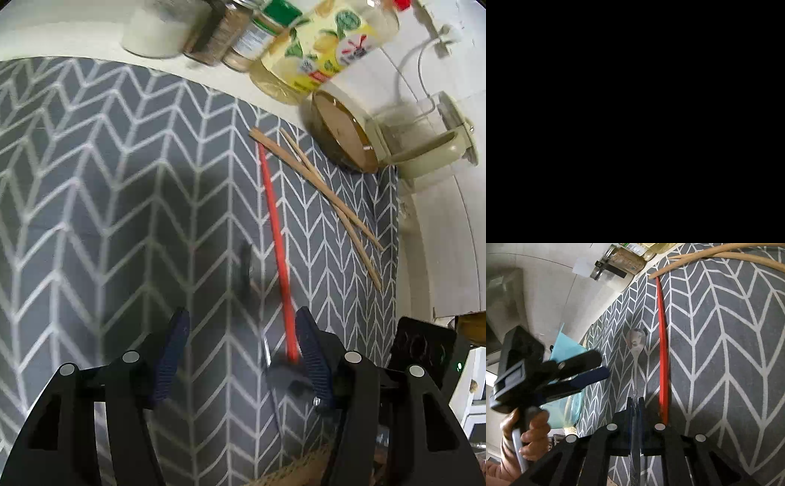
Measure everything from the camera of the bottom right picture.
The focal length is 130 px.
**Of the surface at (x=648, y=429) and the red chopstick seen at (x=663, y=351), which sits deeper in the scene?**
the red chopstick seen at (x=663, y=351)

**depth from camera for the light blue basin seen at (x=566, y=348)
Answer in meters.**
Looks like 0.299 m.

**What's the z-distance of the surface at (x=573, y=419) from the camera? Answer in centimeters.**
About 30.0 cm from the camera.

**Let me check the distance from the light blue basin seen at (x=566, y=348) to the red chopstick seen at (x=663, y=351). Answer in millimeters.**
roughly 269 mm

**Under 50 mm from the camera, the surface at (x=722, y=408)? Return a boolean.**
False

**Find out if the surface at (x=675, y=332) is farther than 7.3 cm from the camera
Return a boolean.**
True

